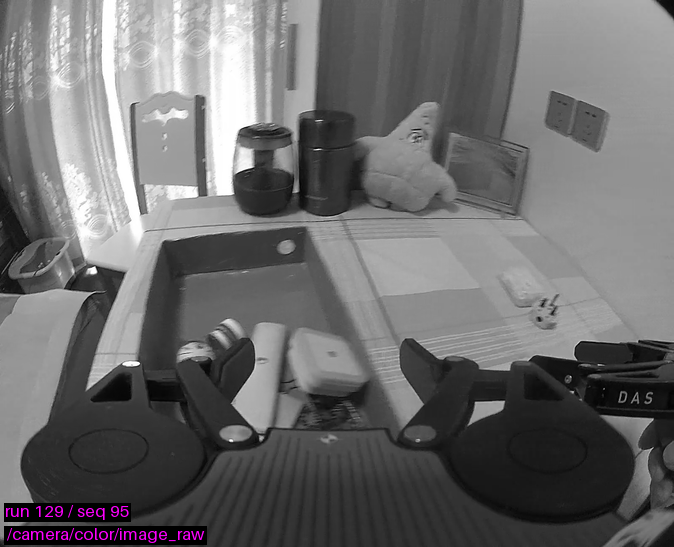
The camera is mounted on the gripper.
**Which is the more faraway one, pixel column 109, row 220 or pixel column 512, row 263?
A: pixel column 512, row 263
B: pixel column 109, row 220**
B: pixel column 109, row 220

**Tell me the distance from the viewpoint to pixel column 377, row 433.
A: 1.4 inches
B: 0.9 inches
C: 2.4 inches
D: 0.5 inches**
C: 2.4 inches

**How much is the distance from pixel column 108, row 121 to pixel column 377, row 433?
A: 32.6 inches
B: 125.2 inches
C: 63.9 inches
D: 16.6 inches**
C: 63.9 inches

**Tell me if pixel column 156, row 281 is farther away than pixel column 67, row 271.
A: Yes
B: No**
B: No

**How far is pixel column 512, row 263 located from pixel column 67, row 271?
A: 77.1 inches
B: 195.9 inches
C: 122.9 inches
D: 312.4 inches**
A: 77.1 inches

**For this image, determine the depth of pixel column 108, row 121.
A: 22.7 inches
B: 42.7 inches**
B: 42.7 inches

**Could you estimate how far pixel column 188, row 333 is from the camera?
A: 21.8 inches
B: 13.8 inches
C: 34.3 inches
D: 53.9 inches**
B: 13.8 inches

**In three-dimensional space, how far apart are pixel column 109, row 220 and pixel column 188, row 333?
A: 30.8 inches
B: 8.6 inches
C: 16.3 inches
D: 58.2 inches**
D: 58.2 inches

